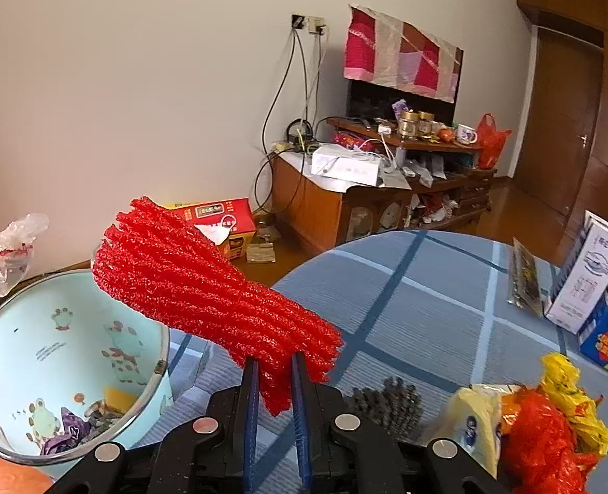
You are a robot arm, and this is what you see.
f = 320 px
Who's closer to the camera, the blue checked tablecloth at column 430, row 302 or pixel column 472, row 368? Looks like pixel column 472, row 368.
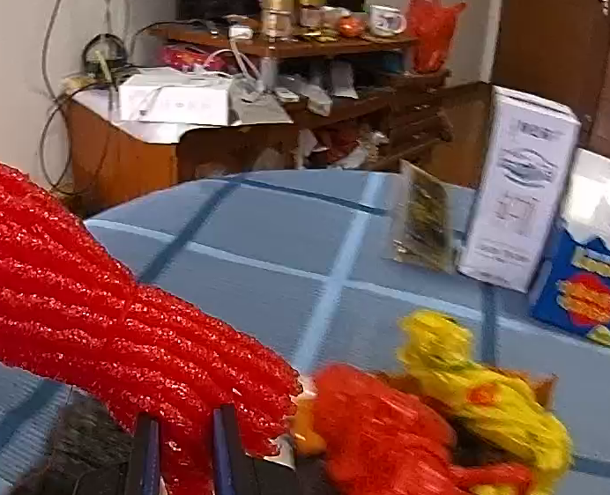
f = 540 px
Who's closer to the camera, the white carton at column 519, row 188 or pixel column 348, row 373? Looks like pixel column 348, row 373.
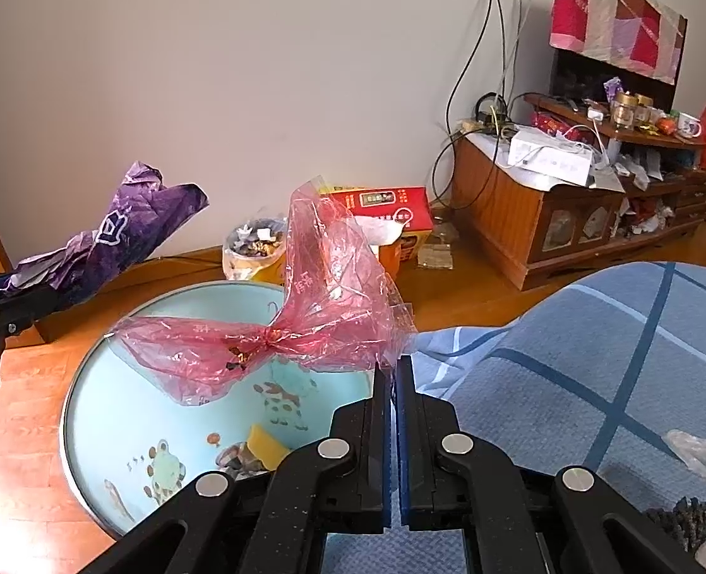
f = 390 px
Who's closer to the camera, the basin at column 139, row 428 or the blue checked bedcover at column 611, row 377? Looks like the blue checked bedcover.
